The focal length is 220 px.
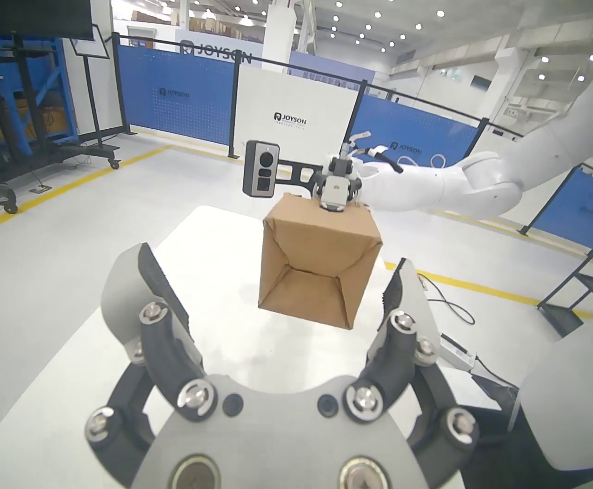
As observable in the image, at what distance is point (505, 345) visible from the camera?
1.351 meters

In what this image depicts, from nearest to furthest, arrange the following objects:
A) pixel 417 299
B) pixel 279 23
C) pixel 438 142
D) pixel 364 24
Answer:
pixel 417 299 < pixel 438 142 < pixel 279 23 < pixel 364 24

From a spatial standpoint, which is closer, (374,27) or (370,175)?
(370,175)

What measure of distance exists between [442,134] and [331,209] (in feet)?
10.802

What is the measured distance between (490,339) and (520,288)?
94.6cm

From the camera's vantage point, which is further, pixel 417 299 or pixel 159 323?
pixel 417 299

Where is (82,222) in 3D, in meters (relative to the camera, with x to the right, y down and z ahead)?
(-1.397, -0.144, 1.317)

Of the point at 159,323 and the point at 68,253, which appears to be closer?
the point at 159,323

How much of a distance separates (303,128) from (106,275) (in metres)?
2.592

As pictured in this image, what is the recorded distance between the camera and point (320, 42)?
208.37 inches

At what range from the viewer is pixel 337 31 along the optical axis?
5.136m

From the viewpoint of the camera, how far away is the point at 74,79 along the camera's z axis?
1965mm

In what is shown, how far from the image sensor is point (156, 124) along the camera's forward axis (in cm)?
290.2

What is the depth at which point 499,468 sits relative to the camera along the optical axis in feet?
1.693

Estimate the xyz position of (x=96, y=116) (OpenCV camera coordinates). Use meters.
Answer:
(-2.205, -1.425, 2.212)

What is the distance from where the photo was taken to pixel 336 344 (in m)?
0.412

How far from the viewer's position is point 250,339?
0.370m

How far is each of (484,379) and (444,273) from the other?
1.300 metres

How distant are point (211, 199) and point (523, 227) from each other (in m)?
4.050

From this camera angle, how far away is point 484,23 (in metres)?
3.927

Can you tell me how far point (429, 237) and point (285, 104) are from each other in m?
2.230

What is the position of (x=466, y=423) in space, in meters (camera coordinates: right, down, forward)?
(0.049, 0.051, 0.060)

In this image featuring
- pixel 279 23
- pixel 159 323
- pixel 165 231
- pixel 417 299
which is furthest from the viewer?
pixel 279 23
